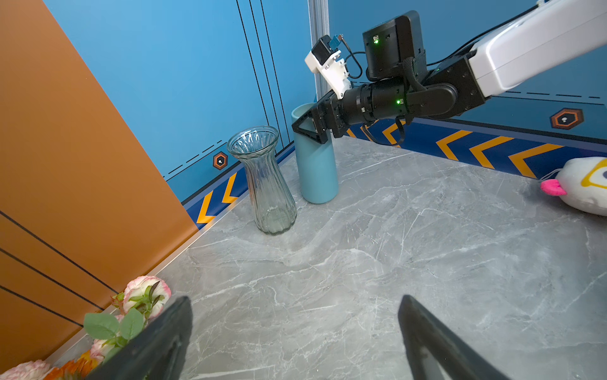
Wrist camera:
**Question:** Which direction, left or right, do you sweep the pink bloom at <144, 296> to get it farther from the gripper, as the camera sees it?
**Answer:** left

**Question:** In standard pixel coordinates, does the pink bloom at <144, 296> have a smaller x-coordinate than the light-blue cylindrical vase at <316, 171>?
**Answer:** yes

